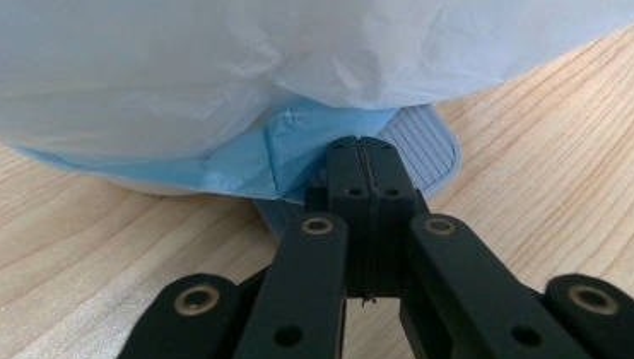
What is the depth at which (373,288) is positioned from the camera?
86mm

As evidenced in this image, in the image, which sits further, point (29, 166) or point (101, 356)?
point (29, 166)

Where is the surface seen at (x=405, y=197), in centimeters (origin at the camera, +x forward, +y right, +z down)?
(7.9, 1.9, 0.4)

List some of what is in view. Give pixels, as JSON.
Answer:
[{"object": "ribbed grey pedal", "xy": [424, 137]}]

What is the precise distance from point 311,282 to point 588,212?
0.386 ft

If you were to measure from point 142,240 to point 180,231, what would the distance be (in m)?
0.012

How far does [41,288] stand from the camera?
11.2 centimetres

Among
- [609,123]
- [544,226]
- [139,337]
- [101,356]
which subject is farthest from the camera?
[609,123]

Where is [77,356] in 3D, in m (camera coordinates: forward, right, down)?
(0.104, -0.065, 0.048)

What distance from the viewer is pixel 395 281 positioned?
8.6cm

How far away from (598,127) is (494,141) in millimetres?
47

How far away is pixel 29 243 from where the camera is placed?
4.65 inches

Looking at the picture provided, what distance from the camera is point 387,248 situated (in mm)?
83

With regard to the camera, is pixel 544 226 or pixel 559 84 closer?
pixel 544 226

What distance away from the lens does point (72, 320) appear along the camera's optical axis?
4.25 inches

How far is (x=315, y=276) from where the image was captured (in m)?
0.062

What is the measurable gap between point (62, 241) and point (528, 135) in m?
0.169

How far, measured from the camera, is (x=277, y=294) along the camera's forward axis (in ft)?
0.190
